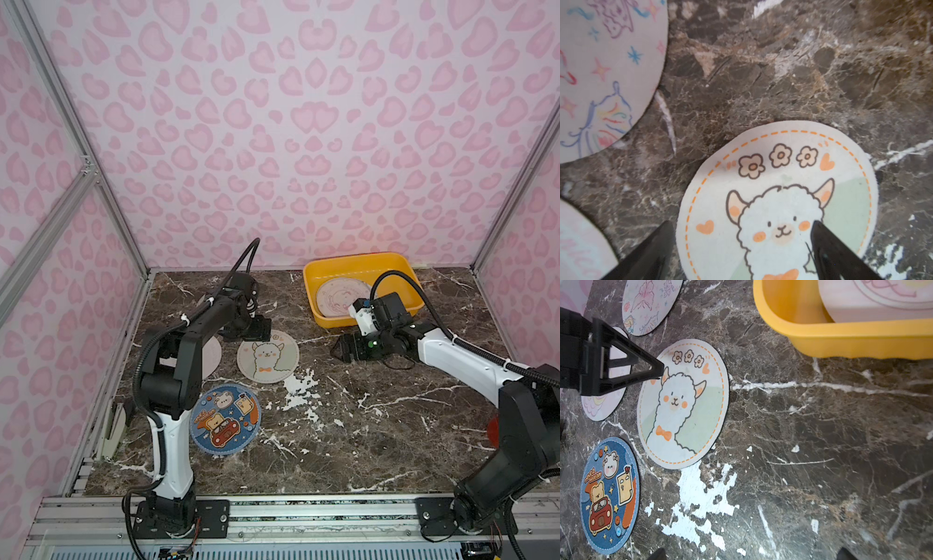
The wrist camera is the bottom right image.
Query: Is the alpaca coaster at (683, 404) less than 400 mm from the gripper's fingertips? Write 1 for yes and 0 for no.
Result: 1
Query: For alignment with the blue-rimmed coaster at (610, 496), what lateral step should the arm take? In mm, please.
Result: 244 mm to the left
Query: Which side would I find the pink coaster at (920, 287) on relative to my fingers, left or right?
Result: Right
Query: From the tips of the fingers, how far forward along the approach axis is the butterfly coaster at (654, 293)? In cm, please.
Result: Approximately 33.2 cm
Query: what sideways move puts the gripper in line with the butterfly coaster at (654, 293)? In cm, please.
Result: 17.4 cm to the left
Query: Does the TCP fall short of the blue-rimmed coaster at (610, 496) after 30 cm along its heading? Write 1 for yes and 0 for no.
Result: 0
